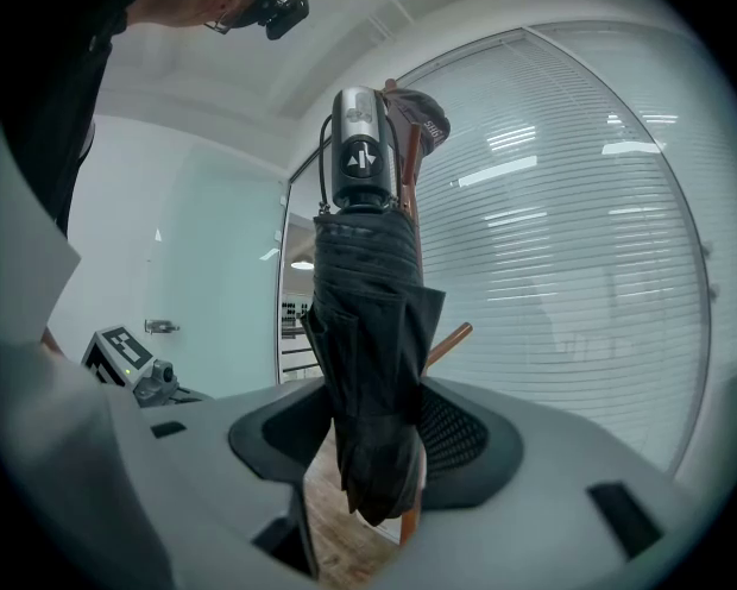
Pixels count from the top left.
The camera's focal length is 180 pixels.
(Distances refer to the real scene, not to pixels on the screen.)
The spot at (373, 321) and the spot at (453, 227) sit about 475 mm from each other.
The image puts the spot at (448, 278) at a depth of 450 mm.
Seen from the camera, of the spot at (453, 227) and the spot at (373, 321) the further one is the spot at (453, 227).
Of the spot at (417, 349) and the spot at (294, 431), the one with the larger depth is the spot at (417, 349).
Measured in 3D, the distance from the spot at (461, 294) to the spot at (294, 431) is 451 mm.
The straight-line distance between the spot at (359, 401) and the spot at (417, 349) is 41 mm.
